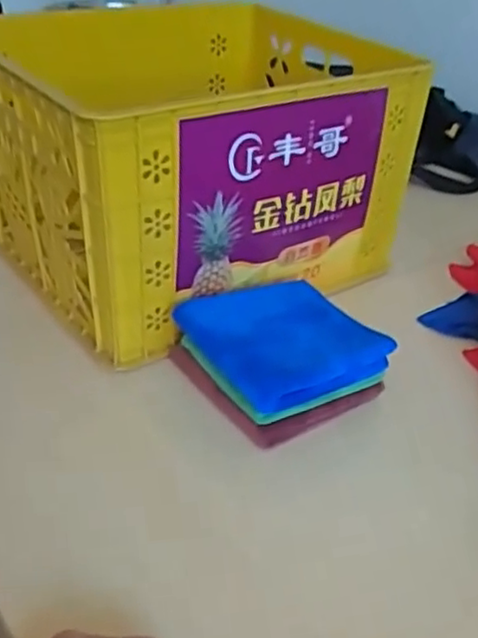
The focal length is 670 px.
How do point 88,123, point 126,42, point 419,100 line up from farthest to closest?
point 126,42, point 419,100, point 88,123

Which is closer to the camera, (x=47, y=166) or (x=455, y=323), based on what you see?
(x=47, y=166)

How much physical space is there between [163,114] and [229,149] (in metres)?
0.097

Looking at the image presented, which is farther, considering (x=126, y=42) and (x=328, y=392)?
(x=126, y=42)

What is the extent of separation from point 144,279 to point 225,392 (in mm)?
155

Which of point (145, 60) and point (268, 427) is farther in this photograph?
point (145, 60)

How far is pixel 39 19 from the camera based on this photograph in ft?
3.306

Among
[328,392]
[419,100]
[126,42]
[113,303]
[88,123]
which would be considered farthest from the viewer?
[126,42]

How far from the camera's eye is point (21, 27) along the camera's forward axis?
1016 millimetres

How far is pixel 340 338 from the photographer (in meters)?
0.708

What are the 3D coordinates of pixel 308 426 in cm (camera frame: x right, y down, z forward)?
(7.2, 11.1, 68.8)

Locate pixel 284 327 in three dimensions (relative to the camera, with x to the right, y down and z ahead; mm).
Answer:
(49, 9, 721)

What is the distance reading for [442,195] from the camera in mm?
1317

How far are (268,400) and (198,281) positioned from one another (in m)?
0.199

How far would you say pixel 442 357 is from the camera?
2.743ft

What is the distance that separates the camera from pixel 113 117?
0.603 metres

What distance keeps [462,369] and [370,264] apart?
8.77 inches

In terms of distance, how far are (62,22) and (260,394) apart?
26.97 inches

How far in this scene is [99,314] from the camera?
2.474ft

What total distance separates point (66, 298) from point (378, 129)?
44.7 cm

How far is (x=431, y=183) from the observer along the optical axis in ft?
4.378

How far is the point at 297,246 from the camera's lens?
2.782 feet

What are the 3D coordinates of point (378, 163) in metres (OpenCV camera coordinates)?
(0.185, -0.205, 0.887)
